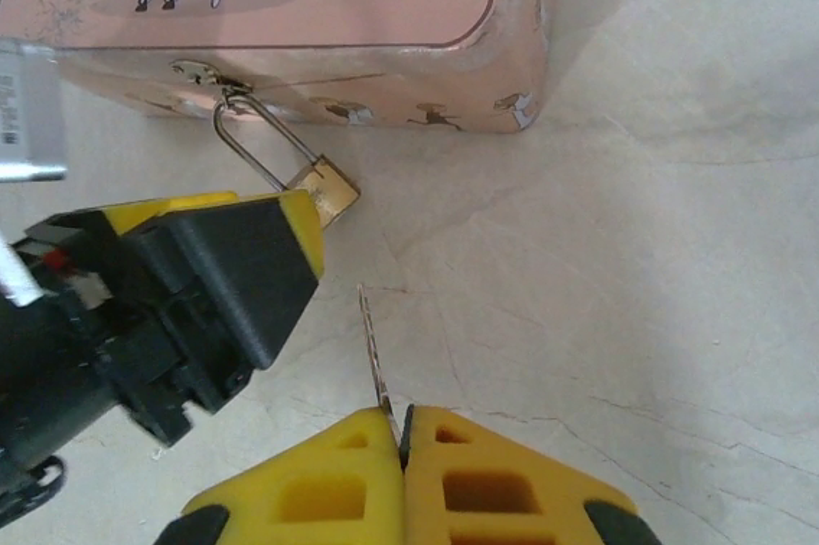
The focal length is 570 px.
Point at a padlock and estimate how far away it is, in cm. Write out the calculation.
Position in the image: (335, 192)
Edges: (180, 61), (343, 212)
Apparent size = √((343 - 180)² + (212 - 61)²) = 222 px
Actual size ≈ 9.3 cm
Depth = focal length · actual size / apparent size = 570 · 9.3 / 222 = 23.9 cm
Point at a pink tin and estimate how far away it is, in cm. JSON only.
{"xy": [382, 3], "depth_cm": 18.3}
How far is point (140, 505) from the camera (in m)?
0.292
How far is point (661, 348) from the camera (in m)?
0.212
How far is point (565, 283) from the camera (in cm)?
22.9
